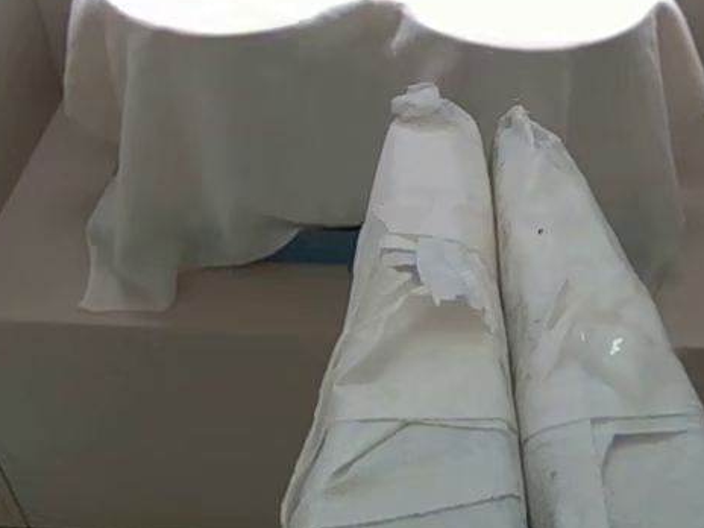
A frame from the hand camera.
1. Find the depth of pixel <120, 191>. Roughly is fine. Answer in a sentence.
The camera sees pixel <120, 191> at a depth of 0.88 m.
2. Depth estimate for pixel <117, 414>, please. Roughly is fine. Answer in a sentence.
In camera coordinates, pixel <117, 414> has a depth of 1.00 m.
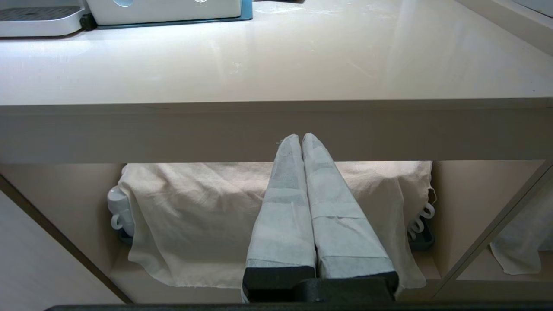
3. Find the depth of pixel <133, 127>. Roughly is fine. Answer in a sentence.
The camera sees pixel <133, 127> at a depth of 0.35 m.
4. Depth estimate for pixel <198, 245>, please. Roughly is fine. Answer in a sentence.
In camera coordinates, pixel <198, 245> has a depth of 0.69 m.
